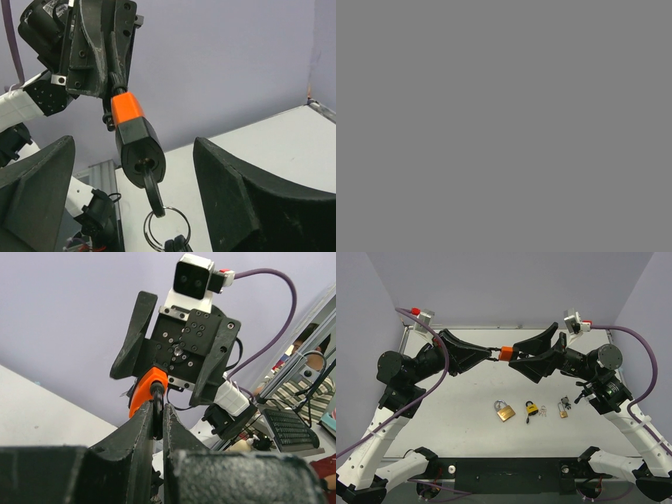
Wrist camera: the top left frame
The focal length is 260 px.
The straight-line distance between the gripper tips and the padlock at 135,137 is 0.8 inches.
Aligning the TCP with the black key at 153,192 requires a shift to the right.
